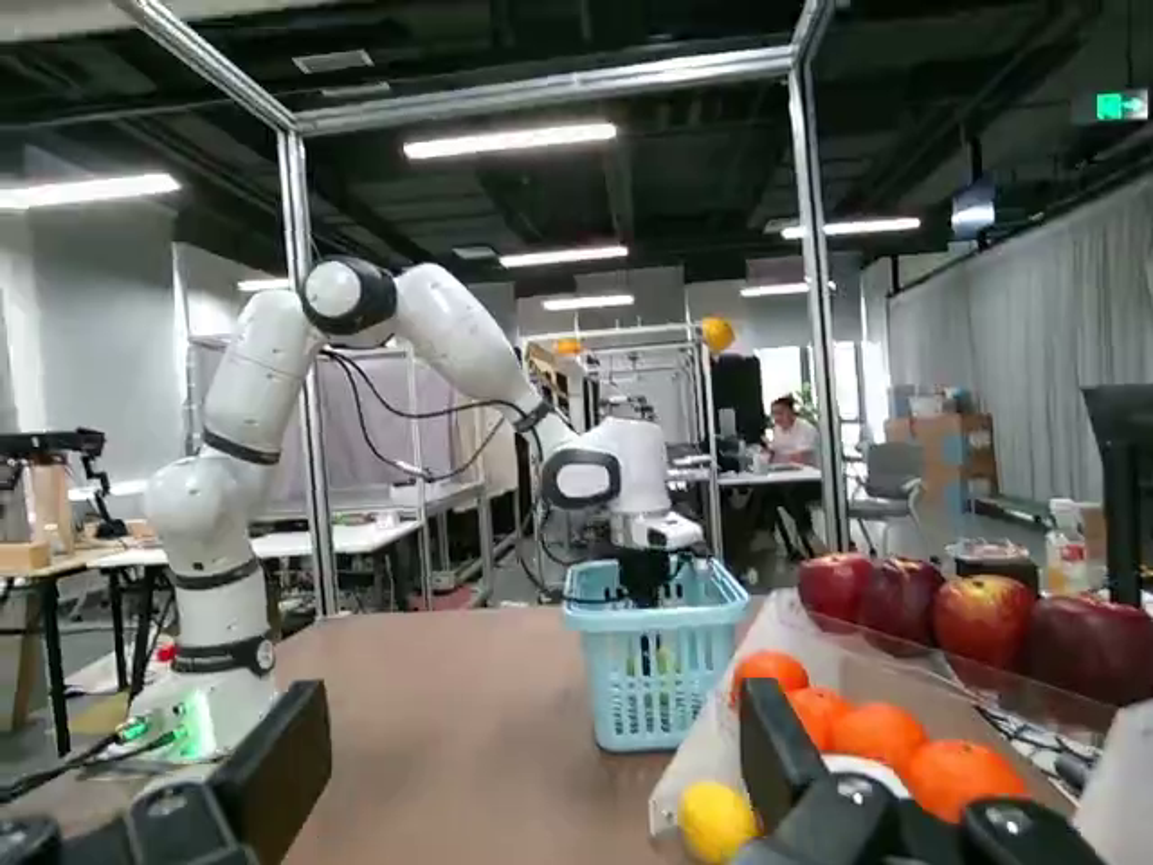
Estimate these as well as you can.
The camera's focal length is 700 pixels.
Give an estimate of the distance between the apple at (898, 595) and the blue basket at (654, 662). Roughly is fine.
33 centimetres
How broad is the apple at (898, 595)? Roughly is fine.
6 centimetres
So how far away from us is the apple at (898, 595) in this picture? Roughly is fine.
59 centimetres
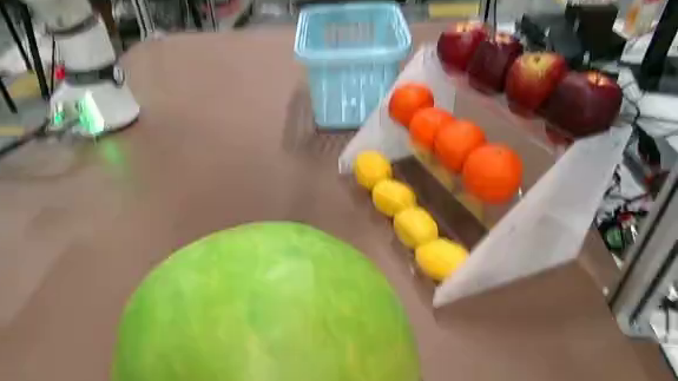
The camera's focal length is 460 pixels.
Give an estimate of the distance between the apple at (534, 72) and the blue basket at (349, 74). Roughly is fine.
40 centimetres
So how far away from us is the apple at (534, 72) in this picture? Roughly is fine.
57 centimetres
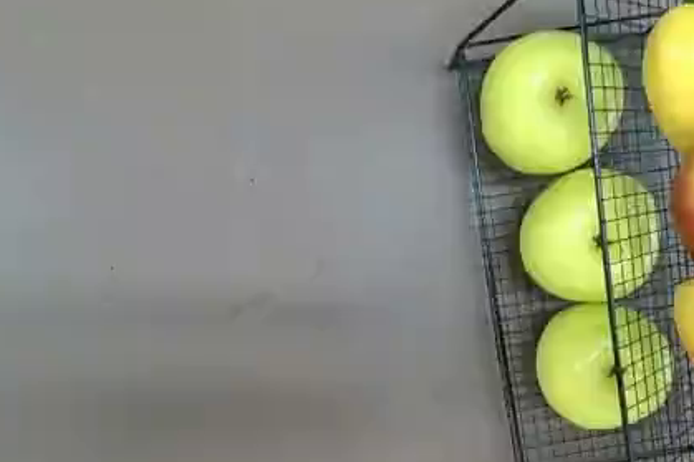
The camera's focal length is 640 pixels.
So how far away from us is the green apple at (563, 249) in this picture? Roughly is fine.
50 centimetres
